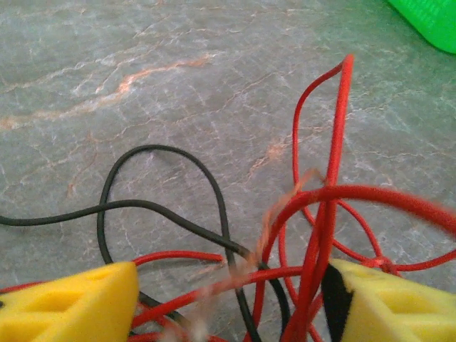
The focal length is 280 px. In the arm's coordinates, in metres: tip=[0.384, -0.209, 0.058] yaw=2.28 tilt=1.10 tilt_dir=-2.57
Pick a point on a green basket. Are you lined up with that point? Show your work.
Green basket: pixel (432, 17)
Going straight down, the gripper lands at: (206, 300)
Error right in the image ≈ 0.244 m
Error up in the image ≈ 0.302 m
Image right, in the arm's axes = (cos(yaw), sin(yaw)) = (cos(2.28), sin(2.28)) = (-0.651, 0.759)
Image up, in the arm's axes = (-sin(yaw), cos(yaw)) = (-0.759, -0.651)
Move = error right × image right + error up × image up = 0.244 × (-0.651, 0.759) + 0.302 × (-0.759, -0.651) = (-0.388, -0.011) m
Target = tip + move = (0.384, -0.209) + (-0.388, -0.011) = (-0.004, -0.220) m
Distance to move = √((-0.388)² + (-0.011)²) = 0.388 m
Lined up (within 0.02 m)? 0.388 ≥ 0.02, so no
